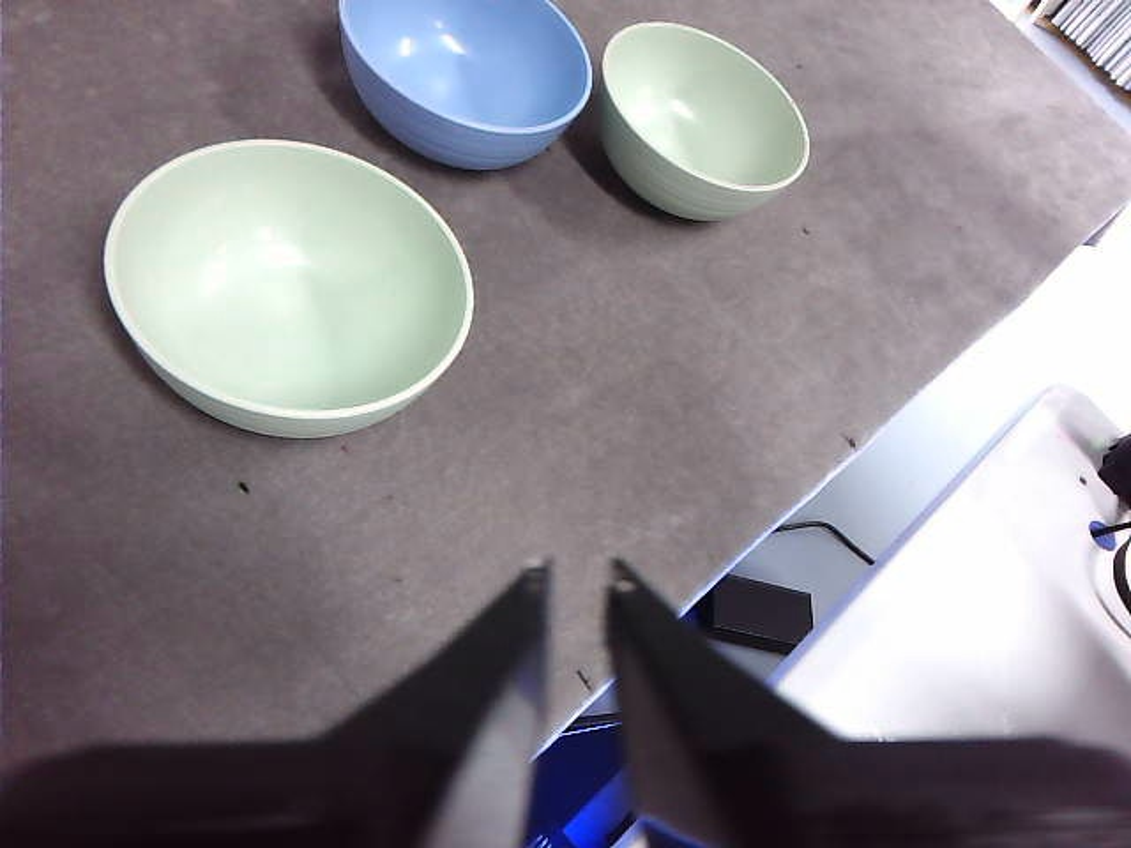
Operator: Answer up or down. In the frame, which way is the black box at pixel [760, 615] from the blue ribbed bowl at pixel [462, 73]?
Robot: Down.
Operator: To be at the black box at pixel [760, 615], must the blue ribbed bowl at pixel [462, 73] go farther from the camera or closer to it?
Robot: Farther.
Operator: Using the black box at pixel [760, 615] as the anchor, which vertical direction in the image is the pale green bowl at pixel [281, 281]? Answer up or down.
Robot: Up.
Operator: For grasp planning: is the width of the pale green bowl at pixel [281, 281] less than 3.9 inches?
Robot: No.
